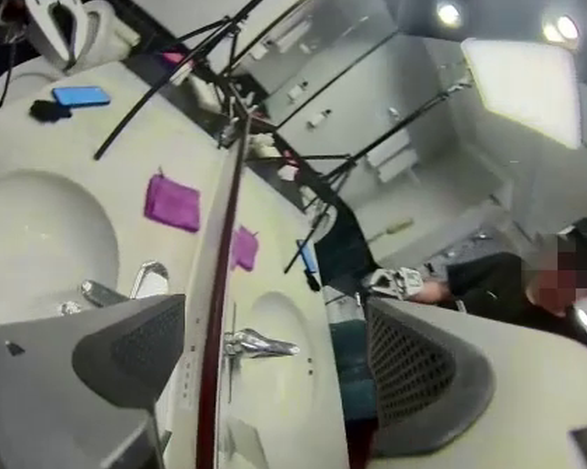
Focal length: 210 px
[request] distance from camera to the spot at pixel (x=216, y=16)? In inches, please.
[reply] 28.9
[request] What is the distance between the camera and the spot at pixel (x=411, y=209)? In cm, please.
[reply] 170.8
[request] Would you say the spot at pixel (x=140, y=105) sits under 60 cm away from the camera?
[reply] yes
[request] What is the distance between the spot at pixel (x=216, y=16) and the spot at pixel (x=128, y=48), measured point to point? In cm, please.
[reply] 56.7
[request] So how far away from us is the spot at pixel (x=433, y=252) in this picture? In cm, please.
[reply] 180.2
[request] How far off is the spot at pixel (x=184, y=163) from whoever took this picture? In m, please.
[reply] 0.614
